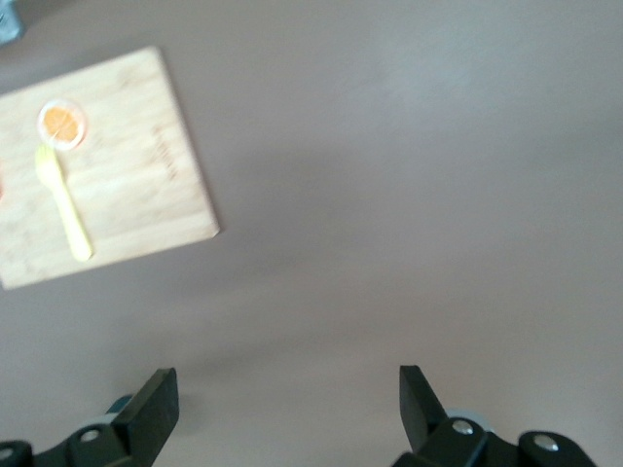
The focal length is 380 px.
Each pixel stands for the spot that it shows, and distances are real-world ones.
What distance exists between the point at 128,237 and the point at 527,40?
547mm

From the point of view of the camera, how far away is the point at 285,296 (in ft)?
1.734

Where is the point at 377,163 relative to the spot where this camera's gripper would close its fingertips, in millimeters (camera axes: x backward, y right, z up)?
(-306, 90, 148)

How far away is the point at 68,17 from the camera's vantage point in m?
0.451

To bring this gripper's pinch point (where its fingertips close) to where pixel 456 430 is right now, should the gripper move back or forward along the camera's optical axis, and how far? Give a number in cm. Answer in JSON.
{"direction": "back", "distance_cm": 6.2}

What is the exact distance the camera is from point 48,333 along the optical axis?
574 millimetres

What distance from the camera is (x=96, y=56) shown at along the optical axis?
459 mm

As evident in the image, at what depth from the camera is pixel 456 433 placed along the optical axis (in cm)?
10.1

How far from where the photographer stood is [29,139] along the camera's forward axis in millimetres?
477

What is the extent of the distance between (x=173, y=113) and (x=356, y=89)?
0.225m

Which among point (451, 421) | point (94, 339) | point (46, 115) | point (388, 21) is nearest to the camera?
point (451, 421)

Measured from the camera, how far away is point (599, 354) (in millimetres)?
516

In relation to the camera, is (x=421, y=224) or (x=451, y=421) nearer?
(x=451, y=421)

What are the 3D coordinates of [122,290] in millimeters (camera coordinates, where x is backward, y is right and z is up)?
(-544, -278, -80)

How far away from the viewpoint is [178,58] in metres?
0.454

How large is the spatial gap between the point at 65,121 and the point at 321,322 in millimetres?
424

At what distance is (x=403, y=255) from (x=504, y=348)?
0.201m

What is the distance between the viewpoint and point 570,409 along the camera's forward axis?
1.779ft

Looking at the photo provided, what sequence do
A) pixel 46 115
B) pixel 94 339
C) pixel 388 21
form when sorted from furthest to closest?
pixel 94 339 → pixel 46 115 → pixel 388 21

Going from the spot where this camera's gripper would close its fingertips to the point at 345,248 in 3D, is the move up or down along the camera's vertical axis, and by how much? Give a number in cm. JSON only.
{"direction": "up", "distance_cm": 4.2}

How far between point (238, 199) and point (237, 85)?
14.2 cm

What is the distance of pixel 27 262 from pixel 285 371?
0.401m

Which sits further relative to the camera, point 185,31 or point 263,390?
point 263,390

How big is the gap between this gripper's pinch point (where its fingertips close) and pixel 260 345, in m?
0.409

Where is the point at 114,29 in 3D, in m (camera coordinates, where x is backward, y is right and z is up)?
(-0.451, -0.241, 0.248)

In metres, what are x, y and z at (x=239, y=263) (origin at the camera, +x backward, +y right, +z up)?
(-0.520, -0.102, -0.039)

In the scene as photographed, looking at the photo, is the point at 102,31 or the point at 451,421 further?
the point at 102,31
